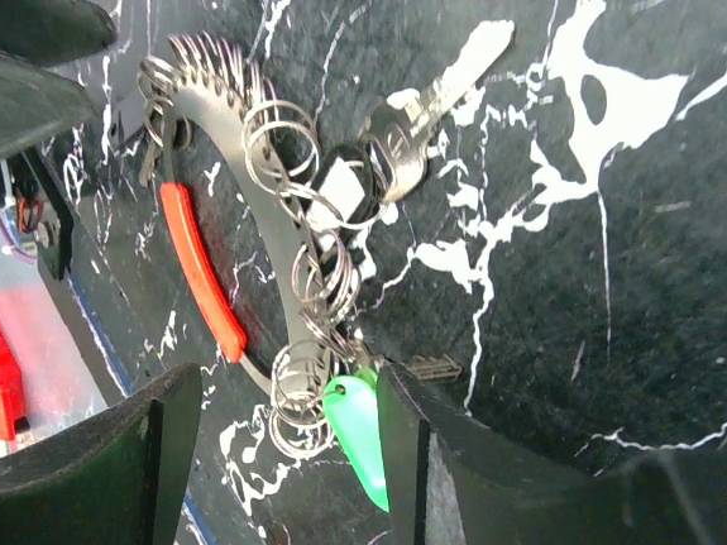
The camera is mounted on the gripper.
Which half of the picture (right or left) would you mask so that the red grip stays visible? -> right
Answer true or false: the green-tagged key @ (352, 388) is to the left of the red grip. -> false
Using screen coordinates where y increases downward, is the dy needed to move a cursor from the red grip to the green-tagged key @ (352, 388) negative or positive? -> positive
